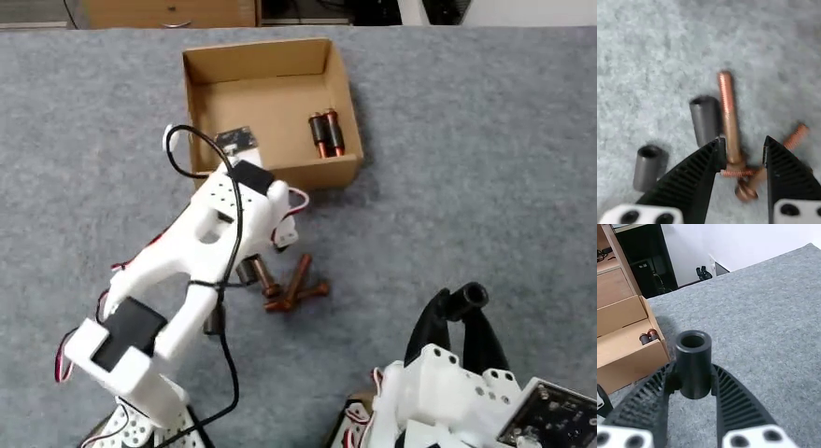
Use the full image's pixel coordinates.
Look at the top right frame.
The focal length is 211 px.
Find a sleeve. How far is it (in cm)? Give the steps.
Location: (705, 120)
Edges: (693, 123), (720, 117)
Apparent size = sqrt((720 - 693)**2 + (123 - 117)**2) = 28 px
Physical size ~ 2.1 cm
Distance = focal length * physical size / apparent size = 211 * 2.1 / 28 = 15.8 cm
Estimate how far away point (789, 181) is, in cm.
9.0
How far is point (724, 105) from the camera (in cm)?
14.9
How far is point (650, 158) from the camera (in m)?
0.164
